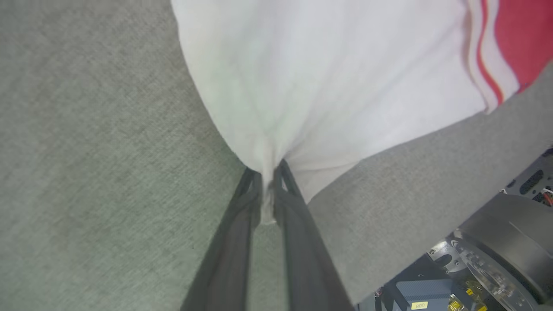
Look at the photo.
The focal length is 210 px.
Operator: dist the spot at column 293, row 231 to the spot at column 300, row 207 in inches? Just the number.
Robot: 0.4
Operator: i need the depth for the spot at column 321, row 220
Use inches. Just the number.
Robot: 4.4
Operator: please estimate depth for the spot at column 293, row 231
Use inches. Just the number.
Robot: 2.6
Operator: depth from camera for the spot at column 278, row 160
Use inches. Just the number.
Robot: 3.8
